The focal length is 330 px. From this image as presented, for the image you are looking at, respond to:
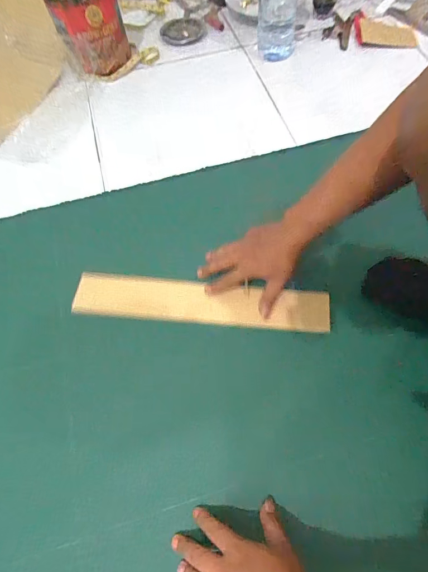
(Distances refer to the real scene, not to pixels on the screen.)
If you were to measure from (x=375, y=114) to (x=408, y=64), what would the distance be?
12.7 centimetres

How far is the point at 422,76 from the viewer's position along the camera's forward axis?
1.046ft

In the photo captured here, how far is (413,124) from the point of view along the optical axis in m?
0.334

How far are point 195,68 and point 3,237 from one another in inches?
23.98

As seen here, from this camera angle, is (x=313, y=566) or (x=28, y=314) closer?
(x=313, y=566)

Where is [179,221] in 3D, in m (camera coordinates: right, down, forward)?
(-0.071, -0.137, 0.717)

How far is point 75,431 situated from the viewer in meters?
0.599

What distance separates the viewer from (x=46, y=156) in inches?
27.57

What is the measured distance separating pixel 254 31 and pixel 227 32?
70mm

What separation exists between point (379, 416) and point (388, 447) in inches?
1.61

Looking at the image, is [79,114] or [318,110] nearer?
[79,114]

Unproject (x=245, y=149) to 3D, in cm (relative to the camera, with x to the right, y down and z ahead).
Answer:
(10.3, -43.3, 106.7)

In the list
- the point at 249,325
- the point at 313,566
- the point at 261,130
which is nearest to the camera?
the point at 313,566

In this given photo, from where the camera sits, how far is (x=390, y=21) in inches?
33.52

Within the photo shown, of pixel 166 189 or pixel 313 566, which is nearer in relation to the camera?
pixel 313 566

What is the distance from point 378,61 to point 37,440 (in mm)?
1130

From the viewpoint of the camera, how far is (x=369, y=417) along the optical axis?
466mm

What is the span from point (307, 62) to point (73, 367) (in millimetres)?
882

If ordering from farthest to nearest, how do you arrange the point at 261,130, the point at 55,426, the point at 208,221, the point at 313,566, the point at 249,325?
the point at 261,130, the point at 208,221, the point at 55,426, the point at 249,325, the point at 313,566

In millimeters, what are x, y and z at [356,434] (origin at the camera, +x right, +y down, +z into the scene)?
(209, 218, 467)

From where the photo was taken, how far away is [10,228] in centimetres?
62.8

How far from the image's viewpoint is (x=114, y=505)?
568 mm

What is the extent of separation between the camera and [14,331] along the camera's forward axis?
2.034 feet
